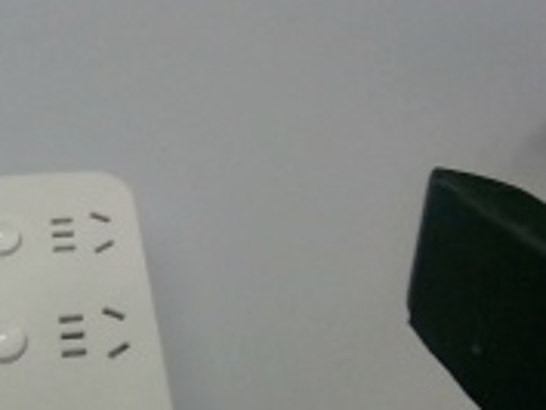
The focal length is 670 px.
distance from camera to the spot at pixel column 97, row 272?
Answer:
0.226 meters
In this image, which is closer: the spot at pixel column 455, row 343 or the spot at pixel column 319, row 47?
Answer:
the spot at pixel column 455, row 343
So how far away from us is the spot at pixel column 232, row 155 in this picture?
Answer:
0.323 meters
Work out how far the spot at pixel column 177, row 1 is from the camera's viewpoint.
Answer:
0.401 meters
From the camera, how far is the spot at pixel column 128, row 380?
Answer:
0.203 meters
